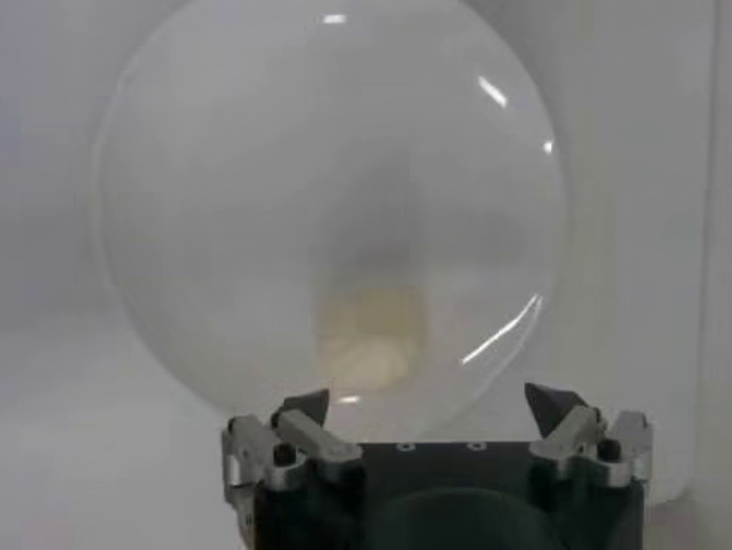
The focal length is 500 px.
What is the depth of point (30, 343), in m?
0.299
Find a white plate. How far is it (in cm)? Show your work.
Pixel: (226, 224)
Edge pixels: (103, 220), (562, 220)
Span in the image = 562 - 103 = 459 px
True span ~ 31.3 cm
Depth = focal length * true span / span in the image = 500 * 31.3 / 459 = 34.1 cm
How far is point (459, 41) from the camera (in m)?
0.339
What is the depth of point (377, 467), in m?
0.154
